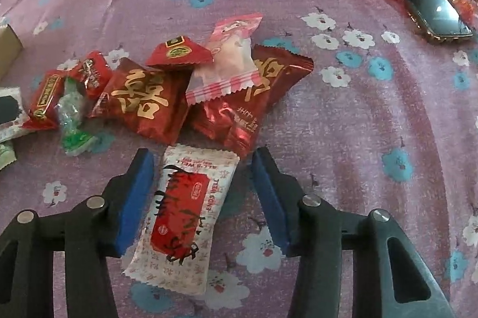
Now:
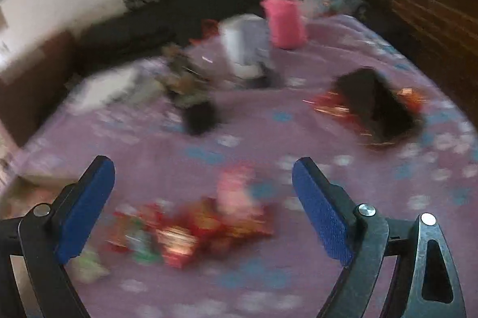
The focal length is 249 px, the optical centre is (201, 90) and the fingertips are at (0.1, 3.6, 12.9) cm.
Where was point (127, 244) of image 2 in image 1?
[53, 117]
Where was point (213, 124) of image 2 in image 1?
out of view
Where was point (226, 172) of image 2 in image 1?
[218, 17]
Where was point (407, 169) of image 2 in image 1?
[464, 80]
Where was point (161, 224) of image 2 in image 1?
[105, 83]
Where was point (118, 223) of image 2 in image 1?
[49, 85]
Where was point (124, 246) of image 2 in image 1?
[49, 121]
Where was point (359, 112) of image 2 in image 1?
out of view
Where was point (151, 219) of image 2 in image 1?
[94, 77]
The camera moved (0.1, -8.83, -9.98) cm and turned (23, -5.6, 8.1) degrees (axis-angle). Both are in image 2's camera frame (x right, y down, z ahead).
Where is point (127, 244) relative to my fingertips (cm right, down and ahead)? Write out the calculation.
Same point in image 1: (53, 117)
Lens distortion: significant, but it mostly cancels in the depth
Corrected for the turn = (53, 117) rotated by (-23, 5.6, -8.1) degrees = (78, 246)
Disparity in x = 78 - 127 = -49 px
Pixels from centre = 78 - 201 = -123 px
Depth = (focal length × move right - pixels from centre × move ahead) / disparity = (249 × 0.1 - (-123) × (-9.98)) / (-49) = (24.9 - 1227.54) / (-49) = -1202.64 / (-49) = 24.5 cm
Right of the camera ≈ -8.7 cm
Down from the camera ≈ 18.4 cm
Offset = (right, down, depth) - fingertips = (-8.7, 18.4, 24.5) - (0.1, 3.6, 12.9) = (-8.8, 14.8, 11.6) cm
If I closed now, would that point be between the fingertips? no
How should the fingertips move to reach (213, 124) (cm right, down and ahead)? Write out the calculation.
Same point in image 1: out of view, so can't triangulate
Depth by eye ≈ 38.6 cm
Right of the camera = (x - centre x) × depth / focal length = (213 - 201) × 38.6 / 249 = 1.9 cm
Down from the camera = (y - centre y) × depth / focal length = (124 - 90) × 38.6 / 249 = 5.3 cm
Offset = (right, down, depth) - fingertips = (1.9, 5.3, 38.6) - (0.1, 3.6, 12.9) = (1.8, 1.7, 25.7) cm
If I closed now, would that point be between the fingertips? no
